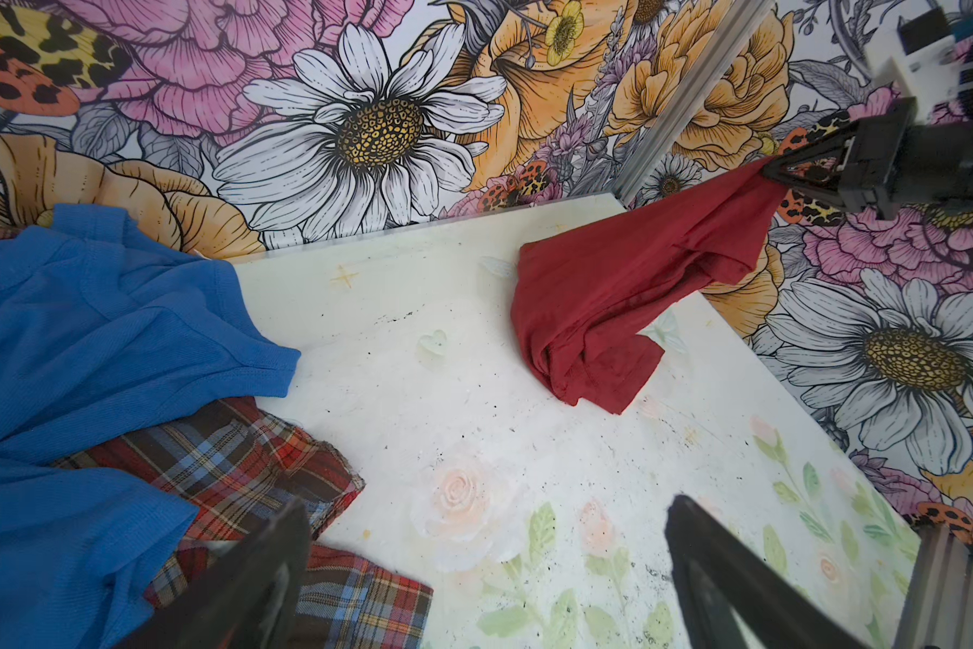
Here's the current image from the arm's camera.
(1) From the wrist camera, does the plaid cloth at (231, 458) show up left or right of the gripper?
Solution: Left.
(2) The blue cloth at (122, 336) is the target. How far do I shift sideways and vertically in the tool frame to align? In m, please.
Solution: 0.265 metres to the left and 0.046 metres down.
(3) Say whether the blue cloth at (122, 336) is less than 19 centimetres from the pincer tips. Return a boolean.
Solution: False
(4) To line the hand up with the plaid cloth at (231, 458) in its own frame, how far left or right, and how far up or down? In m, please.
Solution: 0.205 metres to the left and 0.140 metres down.
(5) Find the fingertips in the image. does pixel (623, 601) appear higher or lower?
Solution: Lower.
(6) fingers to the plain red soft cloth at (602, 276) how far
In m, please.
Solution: 0.371 metres.
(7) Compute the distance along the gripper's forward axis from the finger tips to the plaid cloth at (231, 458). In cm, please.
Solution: 15.3 centimetres.
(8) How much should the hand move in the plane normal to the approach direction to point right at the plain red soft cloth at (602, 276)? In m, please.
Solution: 0.136 metres to the right and 0.068 metres down.
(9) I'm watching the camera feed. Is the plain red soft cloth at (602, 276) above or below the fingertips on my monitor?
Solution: Above.
